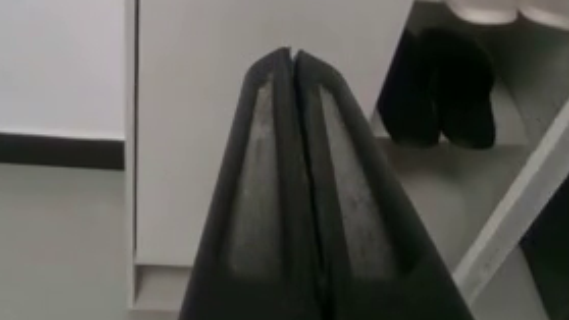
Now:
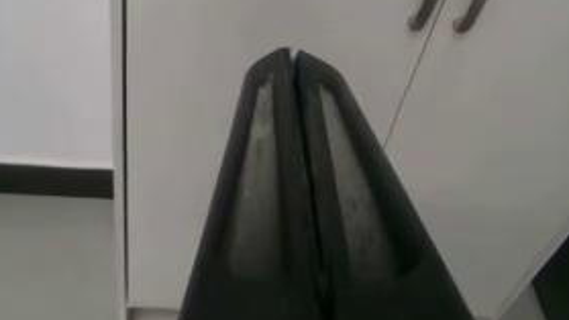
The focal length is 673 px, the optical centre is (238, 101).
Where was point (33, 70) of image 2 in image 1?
[47, 41]
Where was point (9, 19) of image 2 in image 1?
out of view
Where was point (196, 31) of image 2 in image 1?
out of view
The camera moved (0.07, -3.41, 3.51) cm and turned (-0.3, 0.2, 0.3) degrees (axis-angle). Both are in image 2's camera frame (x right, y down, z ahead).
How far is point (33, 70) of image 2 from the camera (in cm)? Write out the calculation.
Match in image 1: (47, 41)
Lens distortion: small
Corrected for the turn = (47, 41) rotated by (0.3, -0.2, -0.3) degrees = (44, 38)
Shift in y = 38 - 70 = -32 px
Pixels from centre = 38 - 101 = -63 px
Depth = (focal length * move down - pixels from centre * move ahead) / shift = (673 * (-3.41) - (-63) * 3.51) / (-32) = (-2294.93 - (-221.13)) / (-32) = -2073.8 / (-32) = 64.8 cm
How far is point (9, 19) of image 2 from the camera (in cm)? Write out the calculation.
Match in image 1: out of view, so can't triangulate
Depth: about 60.9 cm
